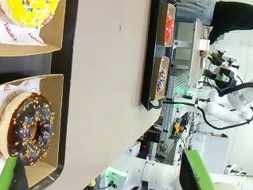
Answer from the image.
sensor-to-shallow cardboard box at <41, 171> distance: 15.2 inches
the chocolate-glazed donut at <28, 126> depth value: 13.0 inches
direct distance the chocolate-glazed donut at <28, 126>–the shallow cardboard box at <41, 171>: 3.6 inches
